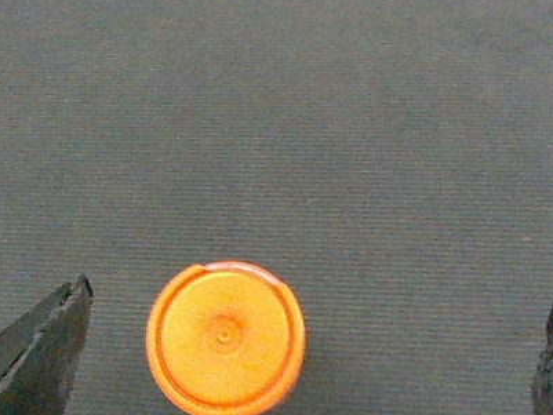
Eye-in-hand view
In this picture, how far from the camera is the cap at (226, 342)? [centimeters] Reply in plain English. Answer: Roughly 16.6 centimeters.
Which way is the cap at (226, 342) from the gripper, left or right? Reply in plain English. Answer: Left, no doubt.
